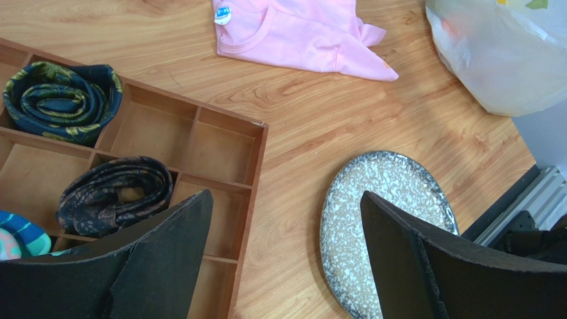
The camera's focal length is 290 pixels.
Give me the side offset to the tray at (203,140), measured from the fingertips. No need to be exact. 0.11m left
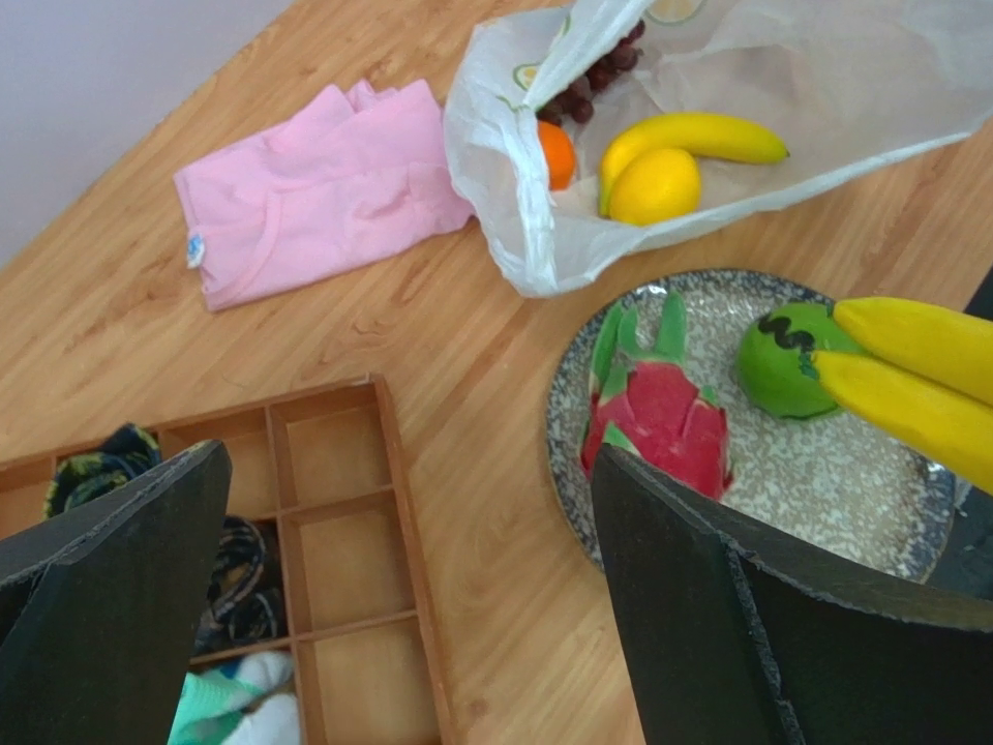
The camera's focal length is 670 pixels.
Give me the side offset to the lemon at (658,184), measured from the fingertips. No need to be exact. 0.19m right
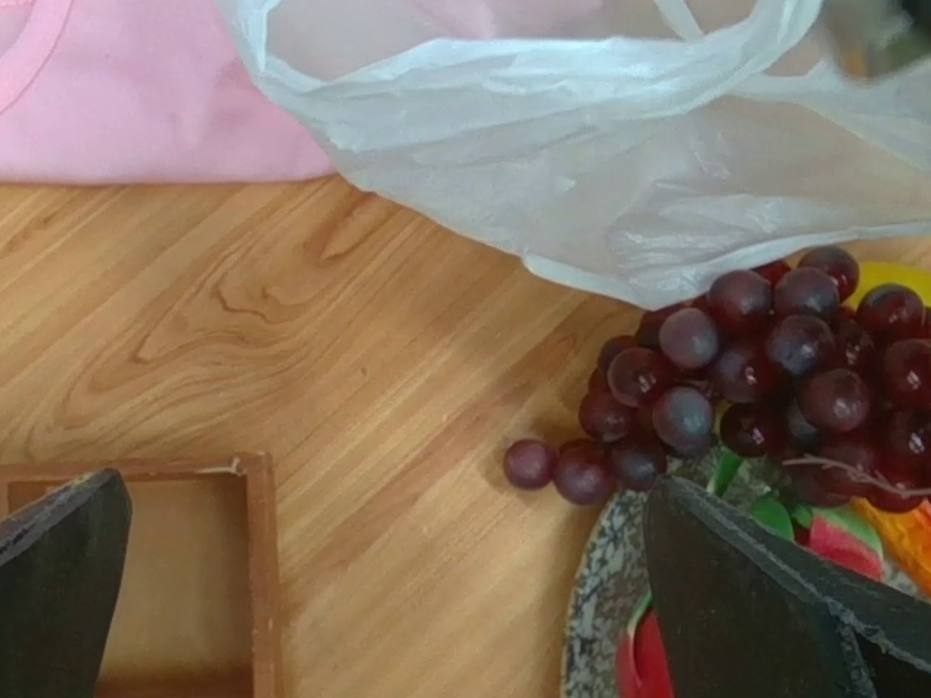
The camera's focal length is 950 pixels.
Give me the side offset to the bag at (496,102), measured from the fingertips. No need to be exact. 0.02m right
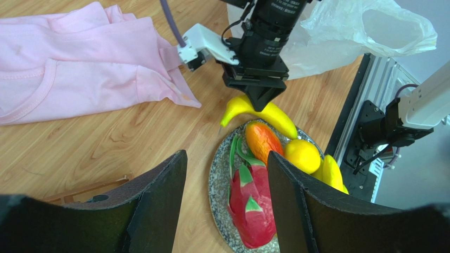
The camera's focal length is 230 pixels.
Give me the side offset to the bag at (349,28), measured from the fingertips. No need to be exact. 0.18m right
